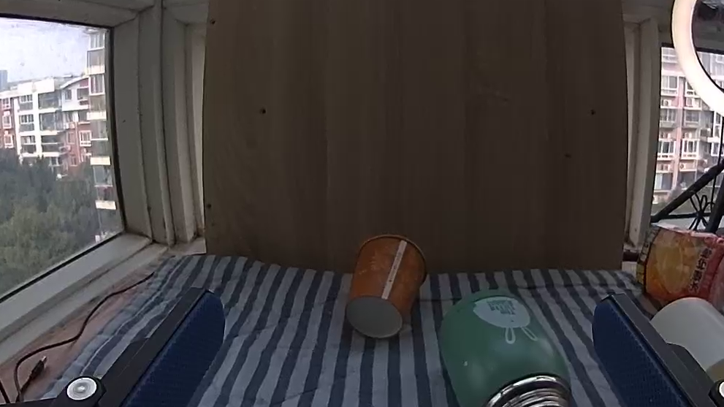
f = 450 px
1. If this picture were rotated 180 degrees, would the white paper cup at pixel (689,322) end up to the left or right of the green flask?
Left
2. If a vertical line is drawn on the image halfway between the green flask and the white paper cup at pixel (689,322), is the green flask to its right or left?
Left
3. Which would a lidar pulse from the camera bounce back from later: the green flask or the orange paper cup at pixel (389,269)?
The orange paper cup
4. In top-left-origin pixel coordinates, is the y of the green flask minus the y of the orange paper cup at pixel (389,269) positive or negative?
Positive
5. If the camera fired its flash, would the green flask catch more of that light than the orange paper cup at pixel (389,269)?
Yes
